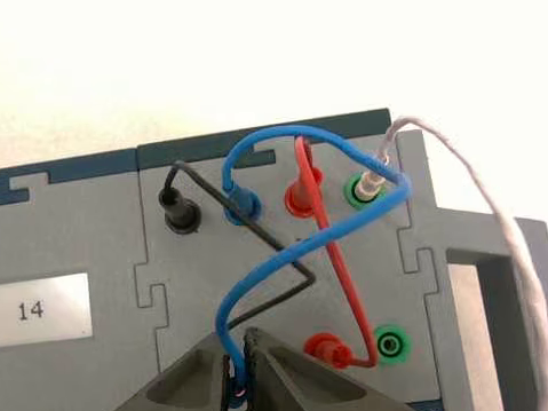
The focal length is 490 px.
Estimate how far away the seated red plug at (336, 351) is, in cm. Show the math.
Physical size ~ 1.7 cm
Edges: (309, 338), (353, 360)
Size in pixels = sqrt((353 - 309)**2 + (360 - 338)**2) = 49 px
Depth = focal length * physical size / size in pixels = 490 * 1.7 / 49 = 17.0 cm
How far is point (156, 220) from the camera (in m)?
0.191
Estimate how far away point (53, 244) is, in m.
0.194
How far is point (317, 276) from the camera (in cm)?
18.2
